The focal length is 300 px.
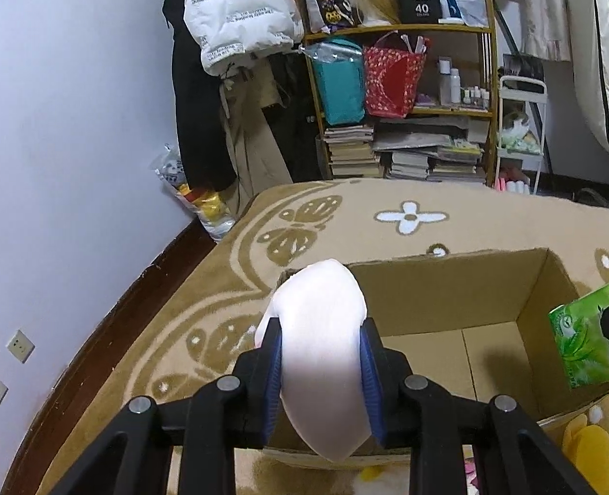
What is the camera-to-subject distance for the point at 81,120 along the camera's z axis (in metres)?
0.748

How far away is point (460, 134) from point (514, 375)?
41.84 inches

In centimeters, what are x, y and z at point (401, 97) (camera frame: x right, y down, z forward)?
(32.1, -50.8, 87.8)

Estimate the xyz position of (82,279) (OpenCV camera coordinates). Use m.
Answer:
(-0.801, 0.111, 0.851)

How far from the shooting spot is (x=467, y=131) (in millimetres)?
987

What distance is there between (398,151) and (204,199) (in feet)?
2.577

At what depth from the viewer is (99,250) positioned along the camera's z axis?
0.911m

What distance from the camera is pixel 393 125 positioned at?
1.097m

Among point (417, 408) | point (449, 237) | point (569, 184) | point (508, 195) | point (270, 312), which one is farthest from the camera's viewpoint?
point (569, 184)

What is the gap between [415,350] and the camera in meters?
0.274

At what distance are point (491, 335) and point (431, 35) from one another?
115.6 centimetres

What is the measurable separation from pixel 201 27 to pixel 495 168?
1.117 meters

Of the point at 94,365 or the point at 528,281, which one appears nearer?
the point at 528,281

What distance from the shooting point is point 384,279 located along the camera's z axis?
0.777 feet

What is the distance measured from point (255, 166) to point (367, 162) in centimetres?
44.7

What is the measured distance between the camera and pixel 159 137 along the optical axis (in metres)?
1.052

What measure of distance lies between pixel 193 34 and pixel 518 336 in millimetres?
978

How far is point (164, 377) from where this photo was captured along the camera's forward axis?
1.034 feet

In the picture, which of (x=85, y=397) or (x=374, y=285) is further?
(x=85, y=397)

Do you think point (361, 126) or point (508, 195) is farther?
point (361, 126)

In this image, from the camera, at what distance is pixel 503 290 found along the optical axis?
232 mm

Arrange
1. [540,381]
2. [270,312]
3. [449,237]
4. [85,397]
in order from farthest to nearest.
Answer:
1. [85,397]
2. [449,237]
3. [540,381]
4. [270,312]

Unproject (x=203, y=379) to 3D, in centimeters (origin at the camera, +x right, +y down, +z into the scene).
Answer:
(-11.8, 15.1, 30.6)
